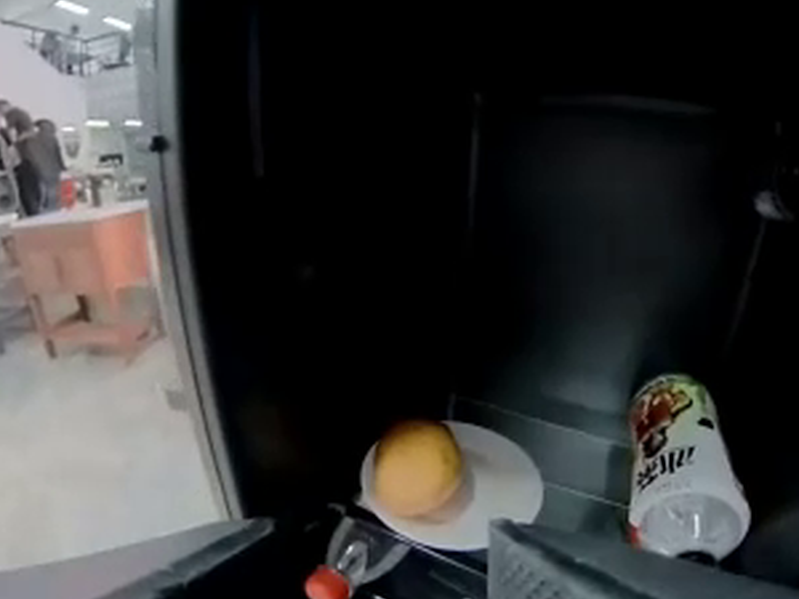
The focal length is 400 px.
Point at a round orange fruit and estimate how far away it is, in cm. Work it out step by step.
Pixel: (422, 467)
Opposite edges: (415, 421), (415, 520)
Size in pixels = 520 - 421 = 99 px
Physical size ~ 7.5 cm
Distance = focal length * physical size / size in pixels = 400 * 7.5 / 99 = 30.3 cm
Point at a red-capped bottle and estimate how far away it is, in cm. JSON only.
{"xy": [334, 579], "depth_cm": 29.8}
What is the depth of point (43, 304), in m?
2.014
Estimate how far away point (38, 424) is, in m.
1.586
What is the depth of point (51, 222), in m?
1.769
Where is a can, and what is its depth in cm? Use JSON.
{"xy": [688, 467], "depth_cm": 23.3}
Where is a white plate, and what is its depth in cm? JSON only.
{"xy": [488, 483], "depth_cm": 33.4}
